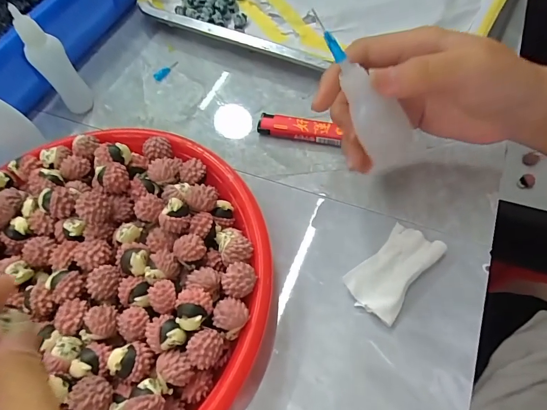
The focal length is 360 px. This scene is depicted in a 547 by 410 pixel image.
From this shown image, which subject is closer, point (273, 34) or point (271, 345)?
point (271, 345)

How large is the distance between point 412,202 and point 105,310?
0.21m

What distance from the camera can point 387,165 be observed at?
0.23 meters

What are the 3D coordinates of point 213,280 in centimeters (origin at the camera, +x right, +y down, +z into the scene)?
(-3.5, 4.4, 21.0)

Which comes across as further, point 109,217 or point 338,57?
point 109,217

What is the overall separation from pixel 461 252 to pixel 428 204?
4.0cm

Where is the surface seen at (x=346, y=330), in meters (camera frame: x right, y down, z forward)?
(0.044, 0.076, 0.219)

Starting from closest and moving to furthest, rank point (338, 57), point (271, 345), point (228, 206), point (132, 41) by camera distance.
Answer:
1. point (338, 57)
2. point (271, 345)
3. point (228, 206)
4. point (132, 41)

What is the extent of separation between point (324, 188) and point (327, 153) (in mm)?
34

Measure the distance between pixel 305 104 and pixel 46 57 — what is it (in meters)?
0.22

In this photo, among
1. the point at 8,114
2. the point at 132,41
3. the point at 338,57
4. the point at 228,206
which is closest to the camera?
the point at 338,57

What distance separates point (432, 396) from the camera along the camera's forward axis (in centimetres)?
19.7

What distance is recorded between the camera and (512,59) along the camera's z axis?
7.58 inches

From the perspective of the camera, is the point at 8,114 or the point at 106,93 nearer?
the point at 8,114

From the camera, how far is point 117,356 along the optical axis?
7.32 inches

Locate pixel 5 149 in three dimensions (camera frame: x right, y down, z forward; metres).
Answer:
(-0.216, -0.045, 0.292)

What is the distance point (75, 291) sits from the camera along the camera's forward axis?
21.2 centimetres

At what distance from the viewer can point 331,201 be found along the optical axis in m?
0.27

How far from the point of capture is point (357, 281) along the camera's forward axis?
228 mm

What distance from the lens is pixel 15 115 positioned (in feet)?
0.93

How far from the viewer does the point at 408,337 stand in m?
0.21

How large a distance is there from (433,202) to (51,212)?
0.846 feet

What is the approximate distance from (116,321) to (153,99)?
212mm
